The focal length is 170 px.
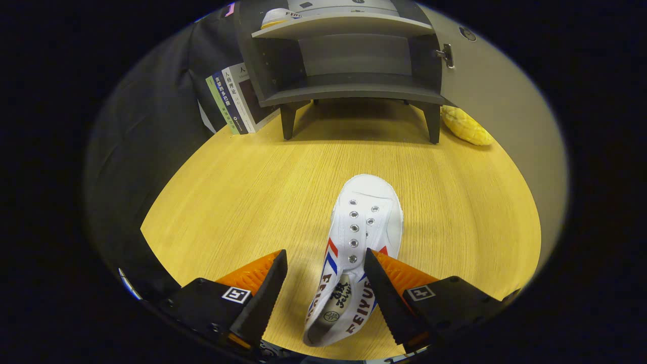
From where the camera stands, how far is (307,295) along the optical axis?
16.2 cm

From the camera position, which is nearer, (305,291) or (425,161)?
(305,291)

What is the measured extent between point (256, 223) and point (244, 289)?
177mm

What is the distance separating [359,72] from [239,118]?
1.279 feet

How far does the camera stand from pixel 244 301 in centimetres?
5.8

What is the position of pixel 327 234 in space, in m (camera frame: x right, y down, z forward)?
(-0.002, 0.069, 0.212)

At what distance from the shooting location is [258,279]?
3.54 inches

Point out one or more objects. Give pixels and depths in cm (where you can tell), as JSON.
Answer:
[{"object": "shoe cabinet", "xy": [349, 60]}, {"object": "wooden tabletop", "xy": [242, 192], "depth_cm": 28.7}]

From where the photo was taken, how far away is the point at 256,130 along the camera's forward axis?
426 millimetres

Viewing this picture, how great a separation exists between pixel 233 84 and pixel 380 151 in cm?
40.3

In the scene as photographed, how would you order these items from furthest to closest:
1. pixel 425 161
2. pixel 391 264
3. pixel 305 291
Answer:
pixel 425 161 → pixel 305 291 → pixel 391 264

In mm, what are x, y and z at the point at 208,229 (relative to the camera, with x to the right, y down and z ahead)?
(-223, 88, 241)

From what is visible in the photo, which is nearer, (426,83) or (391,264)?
(391,264)

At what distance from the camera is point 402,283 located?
8.2cm

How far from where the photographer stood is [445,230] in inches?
7.09

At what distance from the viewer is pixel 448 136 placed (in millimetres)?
304

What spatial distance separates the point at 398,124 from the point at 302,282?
41.2 centimetres

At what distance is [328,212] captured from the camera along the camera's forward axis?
0.763 ft
